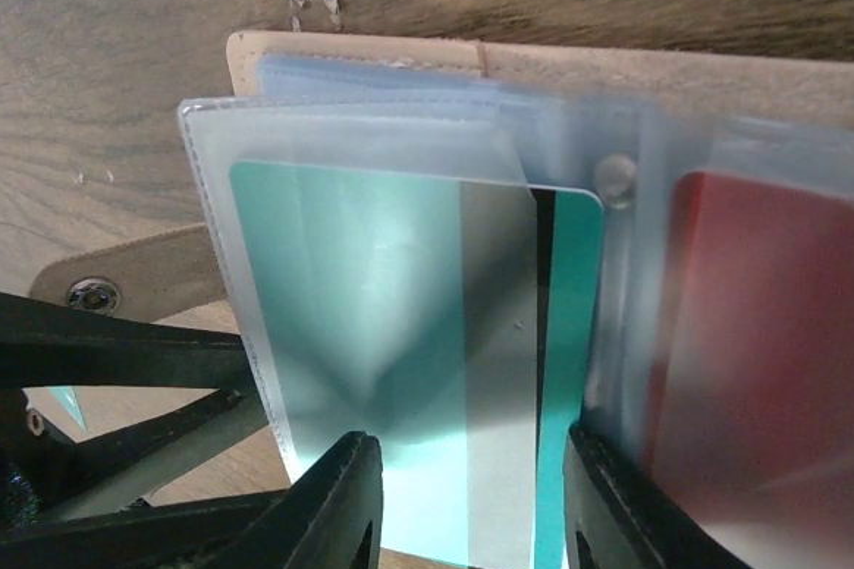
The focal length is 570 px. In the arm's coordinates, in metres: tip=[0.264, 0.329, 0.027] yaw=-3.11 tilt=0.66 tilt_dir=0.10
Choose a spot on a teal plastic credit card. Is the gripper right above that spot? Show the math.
Teal plastic credit card: at (393, 348)
Going straight down, the gripper lands at: (483, 455)
Error right in the image ≈ -0.014 m
Error up in the image ≈ 0.019 m
Image right, in the arm's axes = (cos(yaw), sin(yaw)) = (cos(-3.11), sin(-3.11)) = (-1.000, -0.032)
Image up, in the arm's axes = (-sin(yaw), cos(yaw)) = (0.032, -1.000)
Move = error right × image right + error up × image up = -0.014 × (-1.000, -0.032) + 0.019 × (0.032, -1.000) = (0.015, -0.019) m
Goal = tip + move = (0.264, 0.329) + (0.015, -0.019) = (0.279, 0.310) m
Length of the move = √(0.015² + (-0.019)²) = 0.024 m
Lined up (within 0.02 m)? 0.024 ≥ 0.02, so no
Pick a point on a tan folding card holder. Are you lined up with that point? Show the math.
Tan folding card holder: at (658, 62)
Going straight down, the gripper lands at: (483, 455)
Error right in the image ≈ 0.017 m
Error up in the image ≈ 0.064 m
Image right, in the arm's axes = (cos(yaw), sin(yaw)) = (cos(-3.11), sin(-3.11)) = (-1.000, -0.032)
Image up, in the arm's axes = (-sin(yaw), cos(yaw)) = (0.032, -1.000)
Move = error right × image right + error up × image up = 0.017 × (-1.000, -0.032) + 0.064 × (0.032, -1.000) = (-0.015, -0.065) m
Goal = tip + move = (0.264, 0.329) + (-0.015, -0.065) = (0.249, 0.264) m
Length of the move = √((-0.015)² + (-0.065)²) = 0.067 m
Lined up (within 0.02 m)? 0.067 ≥ 0.02, so no
